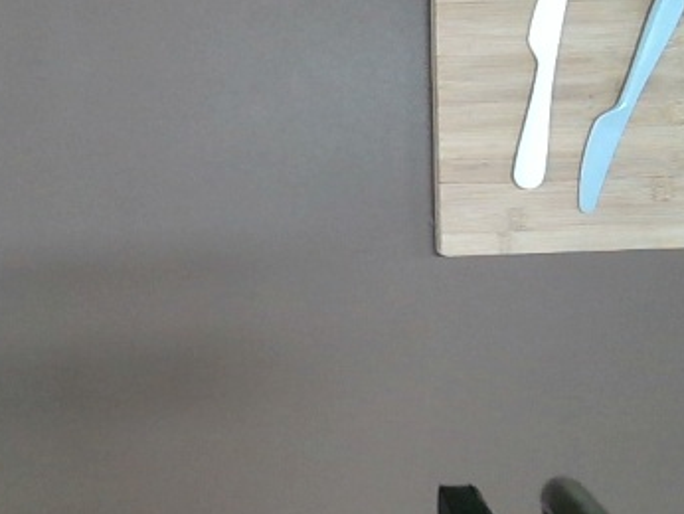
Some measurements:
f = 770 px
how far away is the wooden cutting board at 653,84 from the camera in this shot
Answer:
Approximately 23.0 in.
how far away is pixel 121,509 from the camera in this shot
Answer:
Approximately 23.5 in.
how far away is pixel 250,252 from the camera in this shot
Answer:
Approximately 22.9 in.
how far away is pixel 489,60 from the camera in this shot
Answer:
Approximately 22.5 in.
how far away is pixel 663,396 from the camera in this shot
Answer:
Approximately 24.7 in.
